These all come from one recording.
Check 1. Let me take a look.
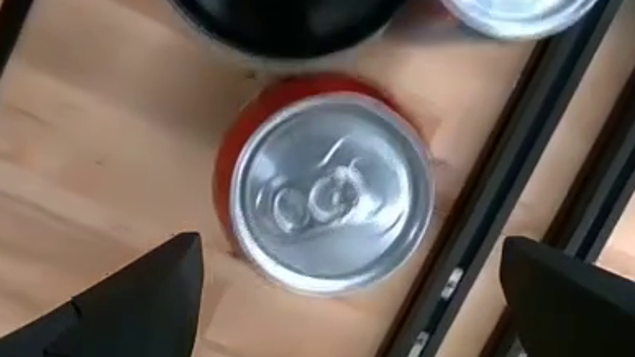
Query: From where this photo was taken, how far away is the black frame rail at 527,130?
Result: Approx. 0.265 metres.
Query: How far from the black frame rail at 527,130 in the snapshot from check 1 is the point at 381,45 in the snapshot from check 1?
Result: Approx. 0.085 metres.
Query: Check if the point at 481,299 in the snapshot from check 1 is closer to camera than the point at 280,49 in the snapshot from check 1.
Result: Nope.
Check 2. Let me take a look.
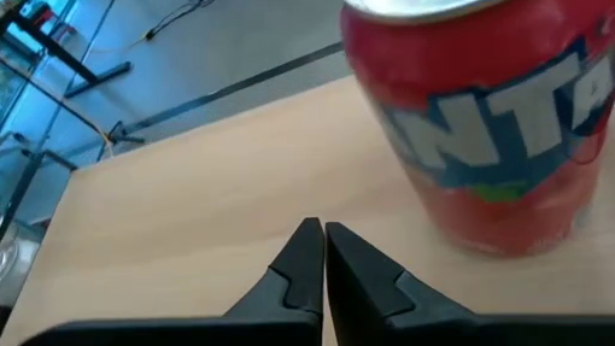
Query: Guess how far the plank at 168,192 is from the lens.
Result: Approx. 0.281 metres.
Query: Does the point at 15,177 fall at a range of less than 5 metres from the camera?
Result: Yep.
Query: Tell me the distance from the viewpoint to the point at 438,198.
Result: Approx. 0.132 metres.
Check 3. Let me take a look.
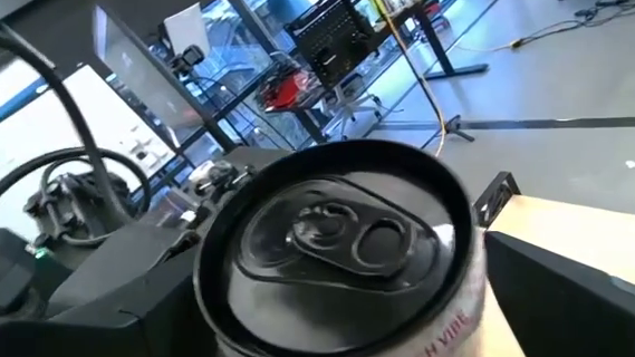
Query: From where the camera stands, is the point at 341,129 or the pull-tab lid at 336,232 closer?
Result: The pull-tab lid at 336,232.
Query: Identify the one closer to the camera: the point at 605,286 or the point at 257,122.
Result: The point at 605,286.
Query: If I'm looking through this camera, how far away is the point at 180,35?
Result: Approx. 2.591 metres.
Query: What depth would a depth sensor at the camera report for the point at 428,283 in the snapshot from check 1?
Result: Approx. 0.276 metres.
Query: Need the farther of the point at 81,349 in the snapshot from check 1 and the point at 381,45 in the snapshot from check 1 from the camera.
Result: The point at 381,45 in the snapshot from check 1.
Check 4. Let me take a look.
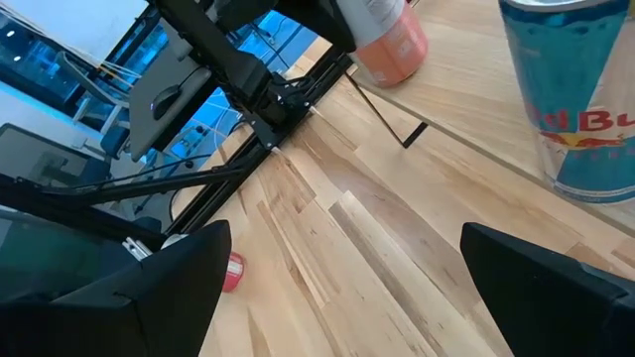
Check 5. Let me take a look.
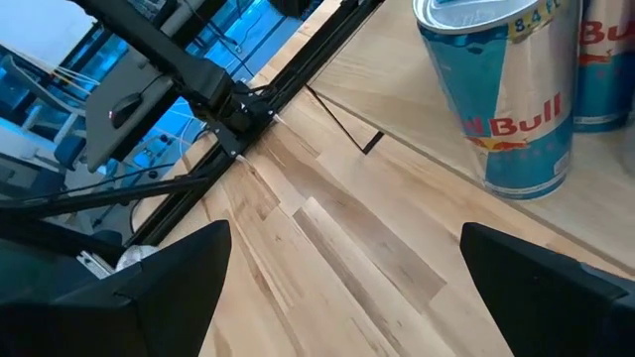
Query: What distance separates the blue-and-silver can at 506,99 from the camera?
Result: Approx. 0.125 metres.
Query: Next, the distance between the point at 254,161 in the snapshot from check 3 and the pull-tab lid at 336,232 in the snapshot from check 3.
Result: Approx. 0.992 metres.
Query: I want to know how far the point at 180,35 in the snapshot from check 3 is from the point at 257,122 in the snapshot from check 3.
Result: Approx. 0.892 metres.
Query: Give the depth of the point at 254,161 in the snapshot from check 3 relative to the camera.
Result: Approx. 1.050 metres.
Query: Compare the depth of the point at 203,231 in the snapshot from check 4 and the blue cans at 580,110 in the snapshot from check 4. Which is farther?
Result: The blue cans at 580,110 in the snapshot from check 4.
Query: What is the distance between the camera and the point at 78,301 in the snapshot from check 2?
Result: Approx. 0.263 metres.
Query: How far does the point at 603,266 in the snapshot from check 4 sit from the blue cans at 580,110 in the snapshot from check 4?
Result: Approx. 0.237 metres.
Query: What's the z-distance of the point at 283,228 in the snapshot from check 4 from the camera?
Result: Approx. 0.530 metres.
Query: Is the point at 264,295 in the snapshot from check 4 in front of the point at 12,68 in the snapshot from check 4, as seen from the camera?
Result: Yep.
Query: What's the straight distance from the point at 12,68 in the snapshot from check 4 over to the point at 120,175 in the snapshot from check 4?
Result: Approx. 1.267 metres.
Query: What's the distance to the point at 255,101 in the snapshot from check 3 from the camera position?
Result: Approx. 3.204 metres.
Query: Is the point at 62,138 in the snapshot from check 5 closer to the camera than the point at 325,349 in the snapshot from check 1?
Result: Nope.
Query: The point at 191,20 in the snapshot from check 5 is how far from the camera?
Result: Approx. 0.862 metres.
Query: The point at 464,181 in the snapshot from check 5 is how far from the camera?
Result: Approx. 0.377 metres.
